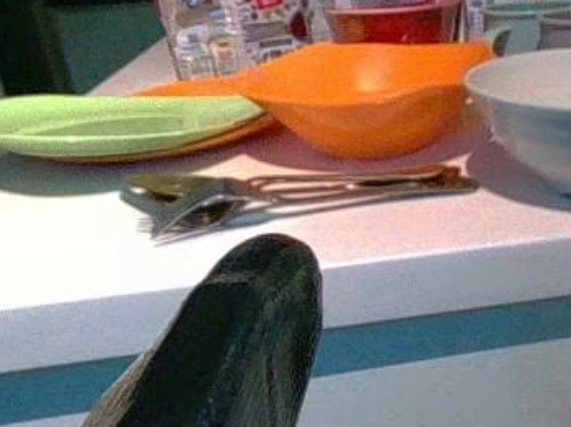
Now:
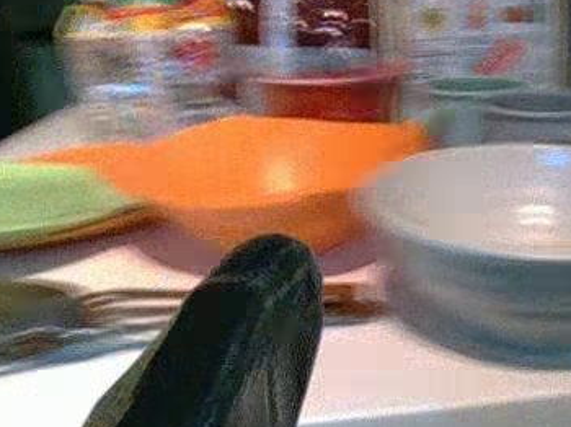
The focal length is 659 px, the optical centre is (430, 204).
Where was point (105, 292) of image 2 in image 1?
[255, 179]
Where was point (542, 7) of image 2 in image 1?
out of view
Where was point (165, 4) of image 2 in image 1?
out of view
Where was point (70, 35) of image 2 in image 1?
out of view
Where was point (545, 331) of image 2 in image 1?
out of view
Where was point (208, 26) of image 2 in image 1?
out of view
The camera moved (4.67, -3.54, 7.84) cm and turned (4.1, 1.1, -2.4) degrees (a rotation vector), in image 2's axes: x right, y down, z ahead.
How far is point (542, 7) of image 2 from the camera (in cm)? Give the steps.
In image 1: out of view, so can't triangulate
Estimated depth ≈ 57.0 cm
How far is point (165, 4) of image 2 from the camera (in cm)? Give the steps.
In image 1: out of view, so can't triangulate
Estimated depth ≈ 67.6 cm
